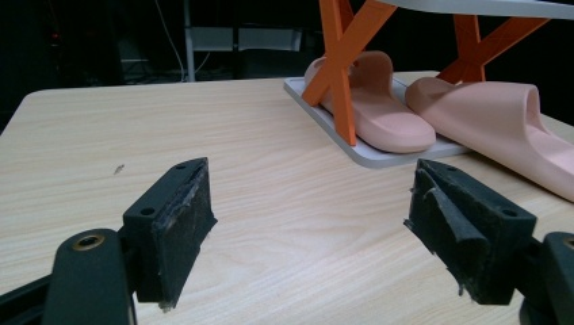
what is distance of point (215, 171) to the camera
Report lengths in millimetres.
299 millimeters.
I need the actual distance from point (160, 259) to point (187, 233), not the on-screen one. Report lengths in millimetres.
15 millimeters.
farther from camera: point (339, 226) than point (187, 233)? True or false?
True.
If you stretched a string from point (215, 171) straight to point (230, 140), how long would it be (millimetres)?
63 millimeters.
Point (160, 259): less than 200 millimeters from camera? True or false?
True.
Under 140 millimeters from the camera, point (289, 199)? True or false?
False.
Checking: how far is point (146, 119) from my camera right now (millimetres)?
370 millimeters.
